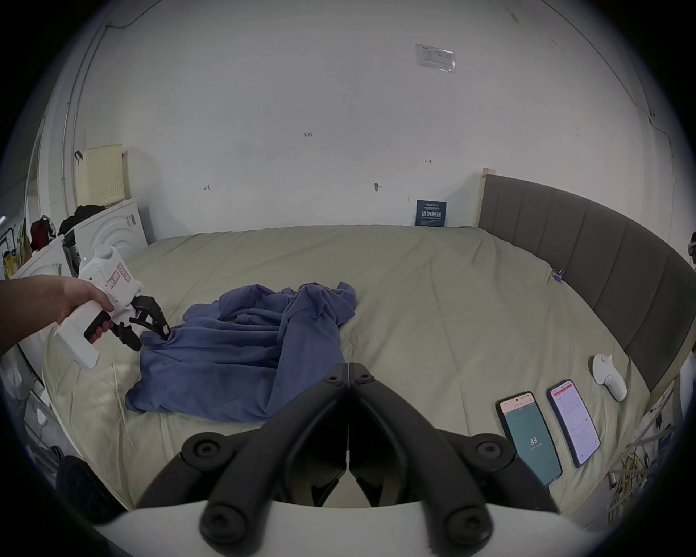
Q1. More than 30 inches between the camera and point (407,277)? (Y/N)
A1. N

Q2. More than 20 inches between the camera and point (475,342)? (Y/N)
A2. N

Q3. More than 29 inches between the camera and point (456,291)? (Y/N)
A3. N

